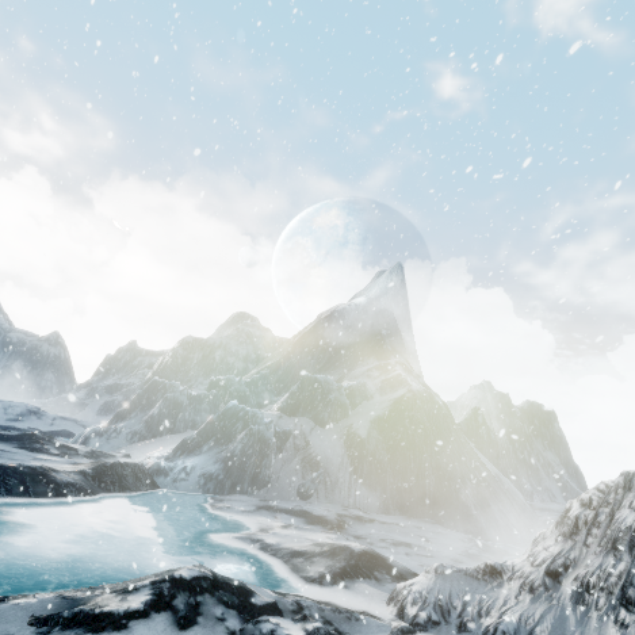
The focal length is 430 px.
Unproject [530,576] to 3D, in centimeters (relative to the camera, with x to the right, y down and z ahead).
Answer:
(545, 669, 1032)

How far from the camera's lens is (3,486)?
1553 centimetres

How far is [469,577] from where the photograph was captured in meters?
10.9

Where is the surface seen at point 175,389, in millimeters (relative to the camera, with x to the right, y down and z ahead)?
(-14037, 7585, 43216)

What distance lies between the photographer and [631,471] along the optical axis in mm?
11343

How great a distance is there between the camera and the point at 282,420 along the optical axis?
35.0 m

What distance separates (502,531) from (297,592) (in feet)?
79.9

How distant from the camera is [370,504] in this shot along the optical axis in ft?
91.6

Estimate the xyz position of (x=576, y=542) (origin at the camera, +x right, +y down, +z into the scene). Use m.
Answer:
(6.84, 6.02, 10.69)

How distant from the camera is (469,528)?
27.7m

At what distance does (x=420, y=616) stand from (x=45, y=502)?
45.6 ft

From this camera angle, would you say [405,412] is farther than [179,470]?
Yes

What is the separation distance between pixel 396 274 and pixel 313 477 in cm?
4424

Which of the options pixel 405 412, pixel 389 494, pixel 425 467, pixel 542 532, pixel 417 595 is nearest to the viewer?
pixel 417 595

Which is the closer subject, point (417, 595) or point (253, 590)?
point (253, 590)

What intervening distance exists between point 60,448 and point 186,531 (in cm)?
1612

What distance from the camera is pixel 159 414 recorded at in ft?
129

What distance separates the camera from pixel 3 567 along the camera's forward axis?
9597 mm

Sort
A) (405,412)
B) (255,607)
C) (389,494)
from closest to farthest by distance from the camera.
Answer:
(255,607)
(389,494)
(405,412)

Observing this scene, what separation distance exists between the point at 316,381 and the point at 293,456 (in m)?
8.64

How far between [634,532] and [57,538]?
15601mm

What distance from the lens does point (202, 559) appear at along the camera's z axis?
12.7 meters

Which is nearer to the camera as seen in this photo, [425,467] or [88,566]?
[88,566]
